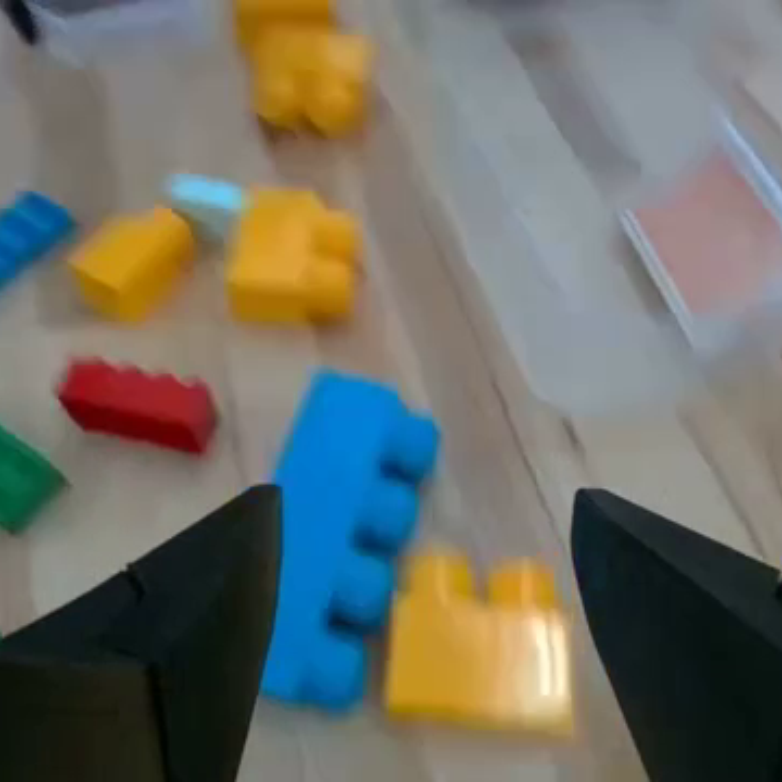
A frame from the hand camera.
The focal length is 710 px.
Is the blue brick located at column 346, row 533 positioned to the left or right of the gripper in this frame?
left
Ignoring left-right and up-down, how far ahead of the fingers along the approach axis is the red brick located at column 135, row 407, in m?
0.179 metres
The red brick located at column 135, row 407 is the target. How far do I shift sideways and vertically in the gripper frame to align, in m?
left 0.106 metres / down 0.053 metres
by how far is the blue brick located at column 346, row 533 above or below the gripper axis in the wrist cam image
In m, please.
down 0.089 metres
